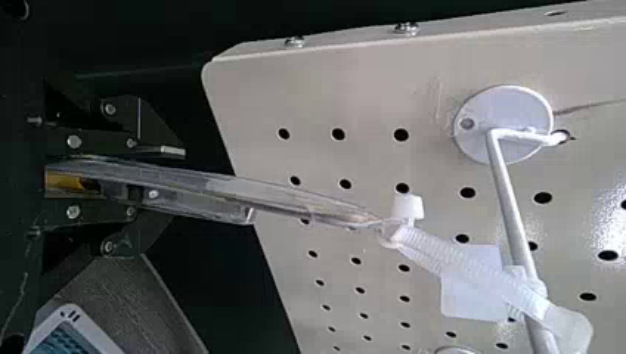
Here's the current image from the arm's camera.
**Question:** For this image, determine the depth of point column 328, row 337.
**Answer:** 265 millimetres

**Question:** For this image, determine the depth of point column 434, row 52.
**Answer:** 120 millimetres

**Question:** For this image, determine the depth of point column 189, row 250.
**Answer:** 375 millimetres

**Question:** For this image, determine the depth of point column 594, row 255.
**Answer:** 142 millimetres

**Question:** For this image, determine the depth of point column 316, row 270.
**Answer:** 218 millimetres

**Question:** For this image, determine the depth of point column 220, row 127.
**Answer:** 177 millimetres

